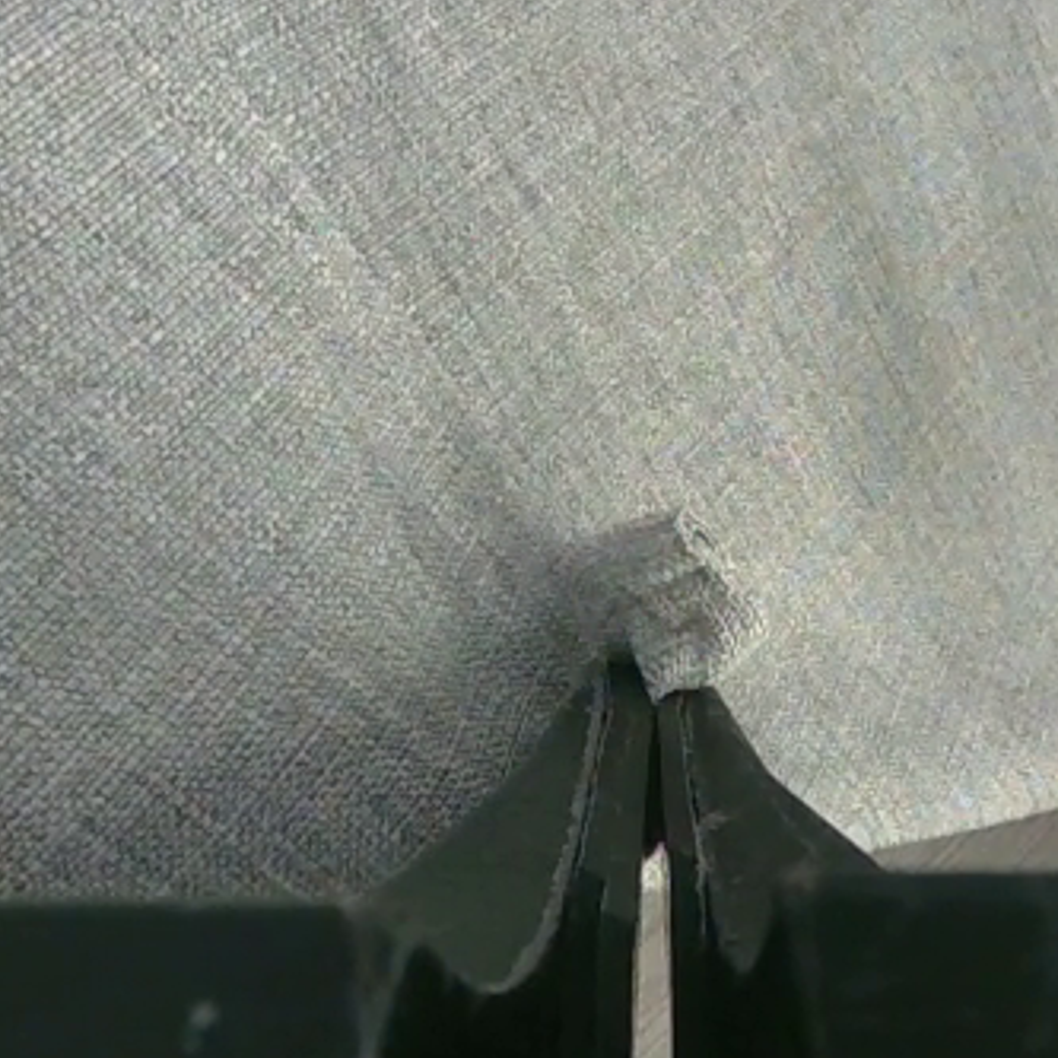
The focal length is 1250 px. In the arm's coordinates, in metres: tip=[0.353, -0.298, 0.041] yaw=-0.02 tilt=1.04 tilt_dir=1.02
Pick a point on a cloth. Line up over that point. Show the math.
Cloth: at (246, 214)
Where the gripper would land: (535, 678)
Gap right in the picture ≈ -0.041 m
Gap up in the picture ≈ 0.055 m
Picture right, in the arm's axes = (cos(yaw), sin(yaw)) = (cos(-0.02), sin(-0.02)) = (1.000, -0.020)
Picture up, in the arm's axes = (-sin(yaw), cos(yaw)) = (0.020, 1.000)
Move = gap right · picture right + gap up · picture up = -0.041 · (1.000, -0.020) + 0.055 · (0.020, 1.000) = (-0.040, 0.056) m
Goal = tip + move = (0.353, -0.298) + (-0.040, 0.056) = (0.313, -0.242) m
Length of the move = √((-0.040)² + 0.056²) = 0.069 m
Lined up already (within 0.02 m)? 0.069 ≥ 0.02, so no
